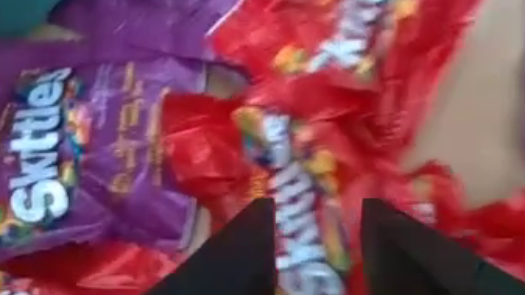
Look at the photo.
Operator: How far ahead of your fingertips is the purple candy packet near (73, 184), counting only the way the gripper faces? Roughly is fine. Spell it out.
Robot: three centimetres
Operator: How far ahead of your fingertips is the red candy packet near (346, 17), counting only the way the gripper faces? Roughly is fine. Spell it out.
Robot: six centimetres
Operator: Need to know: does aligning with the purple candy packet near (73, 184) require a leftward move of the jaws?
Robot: yes
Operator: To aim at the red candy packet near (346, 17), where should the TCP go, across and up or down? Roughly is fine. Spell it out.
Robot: right by one centimetre, up by four centimetres
